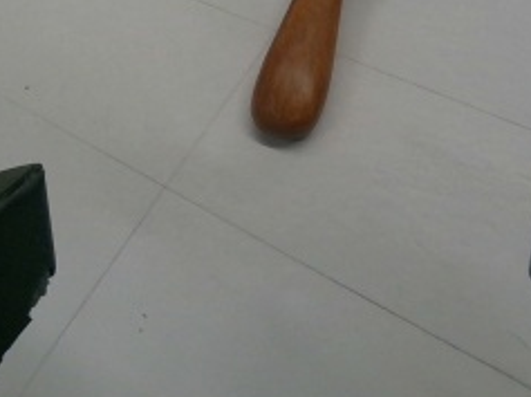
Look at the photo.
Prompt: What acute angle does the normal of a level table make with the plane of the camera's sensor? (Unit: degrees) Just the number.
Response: 68

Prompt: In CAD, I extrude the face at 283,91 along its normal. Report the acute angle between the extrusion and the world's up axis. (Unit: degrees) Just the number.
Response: 18

